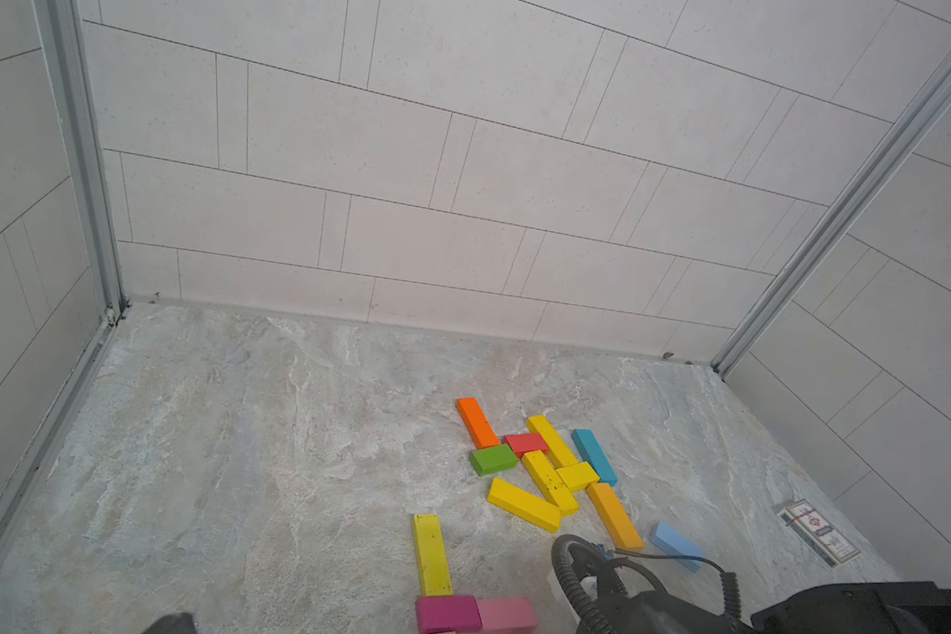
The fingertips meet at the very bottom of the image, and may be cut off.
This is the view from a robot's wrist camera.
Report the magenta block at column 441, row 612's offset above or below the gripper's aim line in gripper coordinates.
Down 0.303 meters.
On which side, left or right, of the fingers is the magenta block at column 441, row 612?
Right.
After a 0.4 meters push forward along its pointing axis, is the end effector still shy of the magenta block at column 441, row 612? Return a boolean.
False
